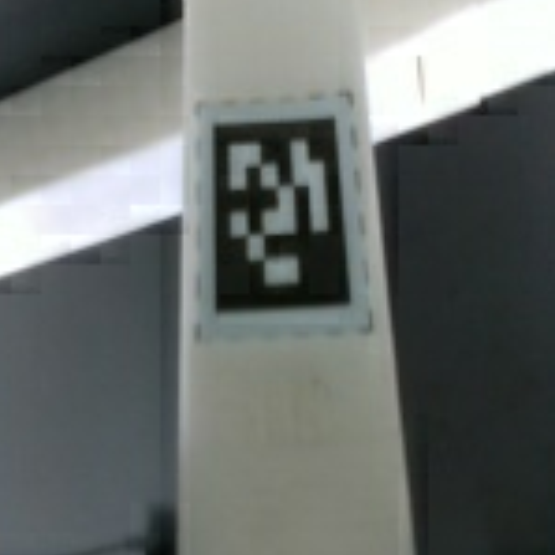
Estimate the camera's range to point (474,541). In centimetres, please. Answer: 42 centimetres.
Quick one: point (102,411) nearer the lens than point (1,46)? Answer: Nope.
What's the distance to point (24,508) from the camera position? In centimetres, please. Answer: 40 centimetres.
